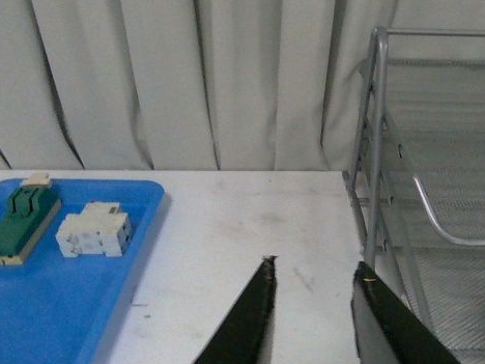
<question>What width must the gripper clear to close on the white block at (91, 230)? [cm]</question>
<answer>roughly 8.4 cm</answer>
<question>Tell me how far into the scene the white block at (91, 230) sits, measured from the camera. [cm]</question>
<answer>roughly 49.4 cm</answer>
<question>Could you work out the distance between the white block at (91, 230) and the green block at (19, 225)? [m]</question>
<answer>roughly 0.102 m</answer>
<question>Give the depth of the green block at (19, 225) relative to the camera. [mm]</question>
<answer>roughly 513 mm</answer>
